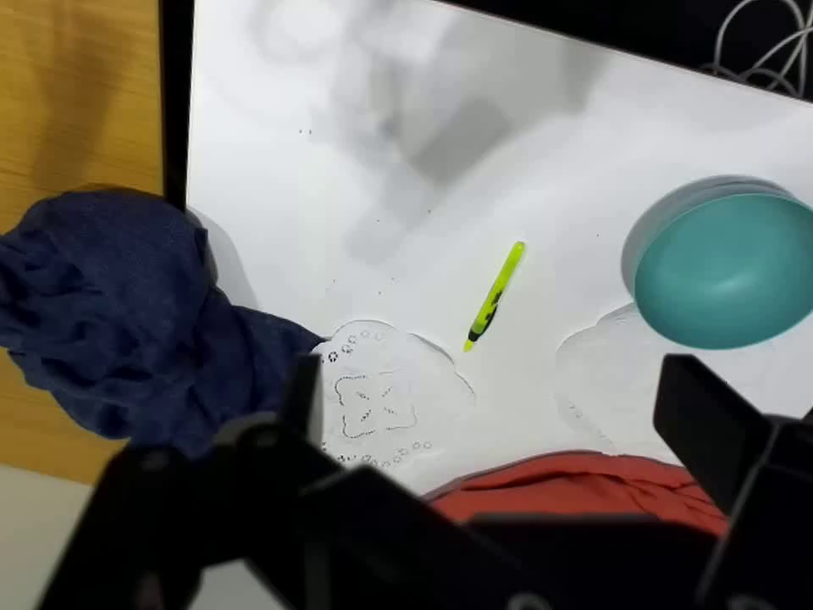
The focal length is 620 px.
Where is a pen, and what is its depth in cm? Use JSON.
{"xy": [488, 310], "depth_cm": 71.0}
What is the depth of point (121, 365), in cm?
72.7
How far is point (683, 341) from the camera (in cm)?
62.9
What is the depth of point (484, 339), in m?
0.733
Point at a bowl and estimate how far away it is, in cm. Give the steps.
Position in the image: (728, 252)
Edges: (692, 184), (768, 337)
Span in the image = sqrt((768 - 692)**2 + (337 - 184)**2) = 171 px
Actual span ~ 17.1 cm
Depth = focal length * actual span / span in the image = 620 * 17.1 / 171 = 62.0 cm
